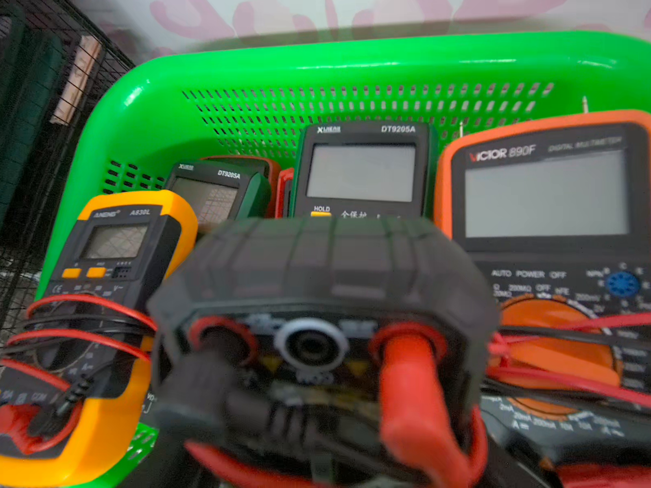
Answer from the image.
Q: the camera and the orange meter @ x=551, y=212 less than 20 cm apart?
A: yes
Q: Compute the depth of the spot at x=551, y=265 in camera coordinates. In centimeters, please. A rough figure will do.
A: In camera coordinates, the spot at x=551, y=265 has a depth of 11 cm.
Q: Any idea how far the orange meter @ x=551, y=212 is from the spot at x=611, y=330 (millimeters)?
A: The direct distance between the orange meter @ x=551, y=212 and the spot at x=611, y=330 works out to 45 mm.
